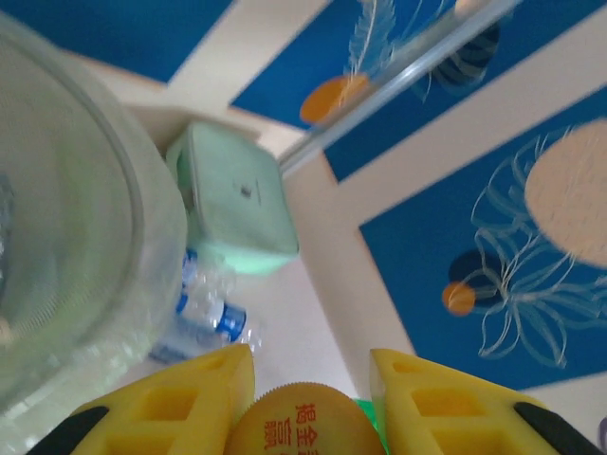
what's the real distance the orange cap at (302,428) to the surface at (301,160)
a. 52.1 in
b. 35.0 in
b
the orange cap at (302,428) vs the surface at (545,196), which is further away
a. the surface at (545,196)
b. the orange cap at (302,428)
a
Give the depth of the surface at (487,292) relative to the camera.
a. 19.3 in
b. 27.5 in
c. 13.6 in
b
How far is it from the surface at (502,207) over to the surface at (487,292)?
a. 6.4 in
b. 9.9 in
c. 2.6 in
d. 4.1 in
a
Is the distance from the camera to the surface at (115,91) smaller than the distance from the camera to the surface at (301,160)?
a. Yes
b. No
a
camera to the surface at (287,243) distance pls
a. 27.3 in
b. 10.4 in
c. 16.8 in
a
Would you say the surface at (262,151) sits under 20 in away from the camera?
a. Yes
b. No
b
